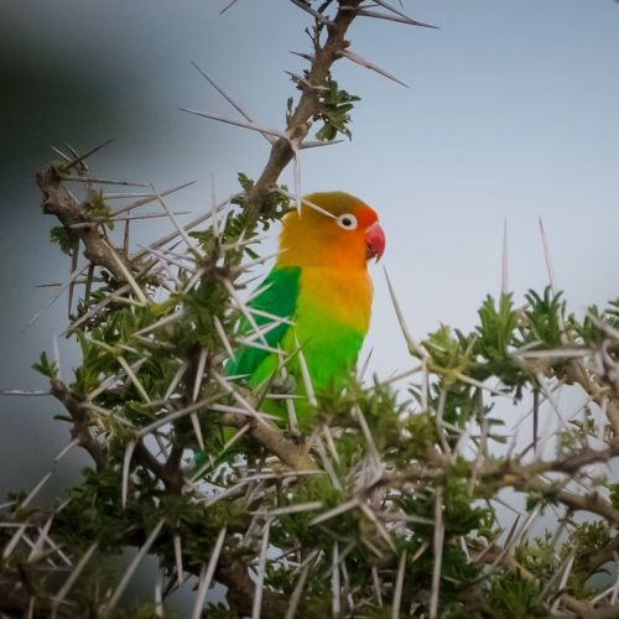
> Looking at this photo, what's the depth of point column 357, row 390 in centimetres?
42.1 centimeters
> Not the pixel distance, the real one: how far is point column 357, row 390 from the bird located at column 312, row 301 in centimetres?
27.8 centimeters
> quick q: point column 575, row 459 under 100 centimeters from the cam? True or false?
True
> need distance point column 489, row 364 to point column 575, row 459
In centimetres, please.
3.5 centimeters
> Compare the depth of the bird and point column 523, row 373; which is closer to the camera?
Point column 523, row 373
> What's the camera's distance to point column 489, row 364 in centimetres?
43.0 centimeters
